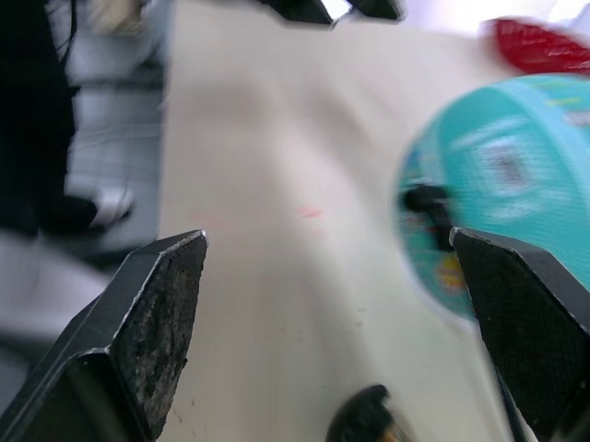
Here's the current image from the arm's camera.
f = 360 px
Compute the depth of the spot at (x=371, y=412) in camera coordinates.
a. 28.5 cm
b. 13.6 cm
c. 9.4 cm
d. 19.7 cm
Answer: d
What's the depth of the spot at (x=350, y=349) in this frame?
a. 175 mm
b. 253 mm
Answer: b
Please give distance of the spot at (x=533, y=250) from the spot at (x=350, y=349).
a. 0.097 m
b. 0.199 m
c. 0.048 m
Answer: b
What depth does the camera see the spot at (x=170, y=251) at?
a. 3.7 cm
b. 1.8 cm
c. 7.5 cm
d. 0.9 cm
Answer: c
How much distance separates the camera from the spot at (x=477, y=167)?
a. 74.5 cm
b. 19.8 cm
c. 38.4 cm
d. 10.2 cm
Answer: b
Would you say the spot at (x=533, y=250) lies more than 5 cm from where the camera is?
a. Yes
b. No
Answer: a
